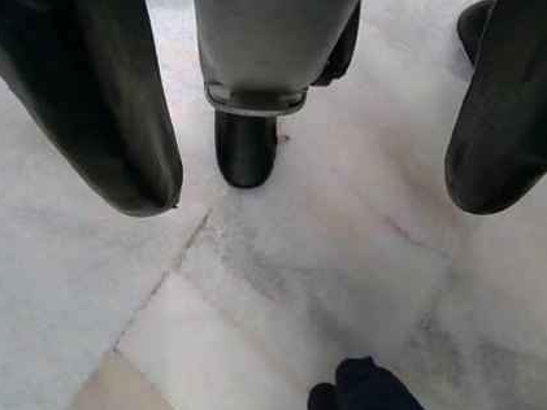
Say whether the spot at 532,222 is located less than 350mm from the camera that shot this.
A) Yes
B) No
B

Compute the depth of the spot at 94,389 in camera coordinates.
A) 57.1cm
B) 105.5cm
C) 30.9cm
A

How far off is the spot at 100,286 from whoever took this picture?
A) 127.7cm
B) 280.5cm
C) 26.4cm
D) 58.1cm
D

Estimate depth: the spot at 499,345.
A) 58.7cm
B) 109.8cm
A

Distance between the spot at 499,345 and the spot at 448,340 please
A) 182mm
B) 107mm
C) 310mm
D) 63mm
D

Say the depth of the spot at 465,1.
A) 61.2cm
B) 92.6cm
A

